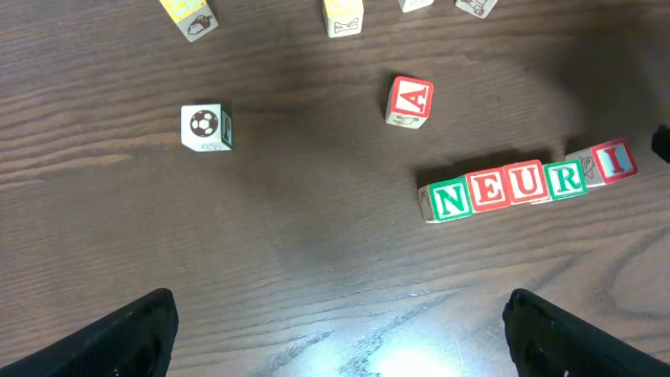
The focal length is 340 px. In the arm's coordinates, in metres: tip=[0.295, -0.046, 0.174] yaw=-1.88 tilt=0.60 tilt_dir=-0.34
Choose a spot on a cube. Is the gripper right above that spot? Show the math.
Cube: pixel (205, 119)
Spot straight below the gripper: (330, 264)
Gap right in the image ≈ -0.095 m
Gap up in the image ≈ 0.107 m
Image right, in the arm's axes = (cos(yaw), sin(yaw)) = (cos(-1.88), sin(-1.88)) = (-0.304, -0.953)
Image up, in the arm's axes = (-sin(yaw), cos(yaw)) = (0.953, -0.304)
Move = gap right × image right + gap up × image up = -0.095 × (-0.304, -0.953) + 0.107 × (0.953, -0.304) = (0.131, 0.058) m
Goal = tip + move = (0.295, -0.046) + (0.131, 0.058) = (0.426, 0.012) m
Length of the move = √(0.131² + 0.058²) = 0.143 m
Lined up (within 0.02 m)? 0.143 ≥ 0.02, so no
